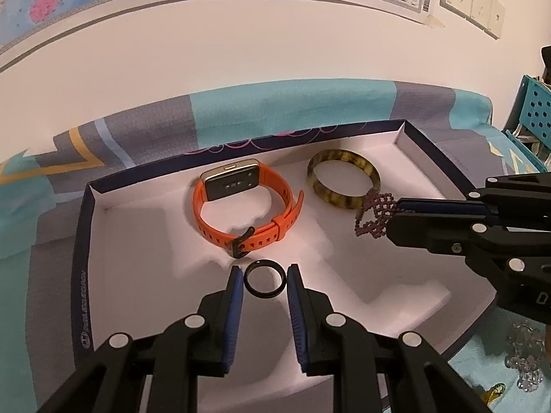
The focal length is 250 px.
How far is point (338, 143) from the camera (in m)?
0.21
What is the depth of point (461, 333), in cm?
11.4
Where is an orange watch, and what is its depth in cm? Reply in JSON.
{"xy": [223, 181], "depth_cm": 17.1}
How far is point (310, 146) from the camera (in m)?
0.20
